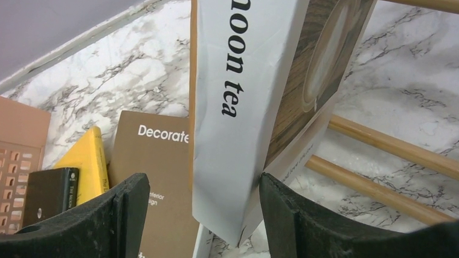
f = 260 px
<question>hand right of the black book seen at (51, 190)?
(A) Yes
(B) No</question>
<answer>A</answer>
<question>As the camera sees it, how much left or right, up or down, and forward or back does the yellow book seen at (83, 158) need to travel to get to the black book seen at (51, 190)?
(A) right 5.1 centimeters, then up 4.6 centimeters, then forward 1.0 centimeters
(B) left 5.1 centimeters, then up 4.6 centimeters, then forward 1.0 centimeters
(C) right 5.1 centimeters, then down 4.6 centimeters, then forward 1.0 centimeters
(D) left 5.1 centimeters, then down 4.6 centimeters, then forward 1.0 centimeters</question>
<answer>D</answer>
